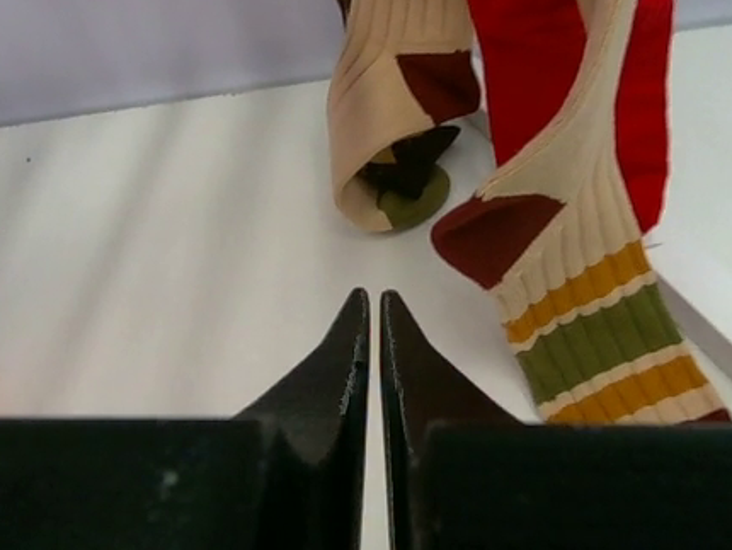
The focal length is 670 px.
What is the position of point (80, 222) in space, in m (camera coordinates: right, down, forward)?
(-0.188, -0.035, 0.445)

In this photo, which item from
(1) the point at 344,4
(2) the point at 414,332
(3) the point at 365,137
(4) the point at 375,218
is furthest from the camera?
(1) the point at 344,4

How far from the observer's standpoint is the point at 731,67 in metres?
0.430

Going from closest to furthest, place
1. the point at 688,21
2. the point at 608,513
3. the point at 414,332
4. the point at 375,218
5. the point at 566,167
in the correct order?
the point at 608,513, the point at 414,332, the point at 566,167, the point at 375,218, the point at 688,21

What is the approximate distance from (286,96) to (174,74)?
0.104m

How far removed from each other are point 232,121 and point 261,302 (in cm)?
17.7

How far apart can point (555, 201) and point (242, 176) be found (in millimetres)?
265

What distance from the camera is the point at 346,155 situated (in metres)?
0.359

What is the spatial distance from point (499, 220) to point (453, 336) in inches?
4.56

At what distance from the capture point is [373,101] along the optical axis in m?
0.350

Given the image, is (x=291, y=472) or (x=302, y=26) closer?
(x=291, y=472)

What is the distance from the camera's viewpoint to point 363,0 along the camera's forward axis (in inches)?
13.48

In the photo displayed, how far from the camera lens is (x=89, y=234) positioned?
1.429 feet

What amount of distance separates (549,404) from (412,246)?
0.412 ft

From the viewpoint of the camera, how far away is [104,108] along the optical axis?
556mm

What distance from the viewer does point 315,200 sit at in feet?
1.371

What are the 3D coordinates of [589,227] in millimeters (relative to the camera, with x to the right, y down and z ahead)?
(85, -18, 249)

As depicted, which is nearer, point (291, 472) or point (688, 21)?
point (291, 472)

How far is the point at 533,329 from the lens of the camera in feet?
0.918

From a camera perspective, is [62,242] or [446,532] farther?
[62,242]

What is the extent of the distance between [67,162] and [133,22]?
11.7cm

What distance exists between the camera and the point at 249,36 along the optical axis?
19.95 inches

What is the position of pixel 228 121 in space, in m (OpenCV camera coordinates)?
(-0.100, -0.113, 0.489)
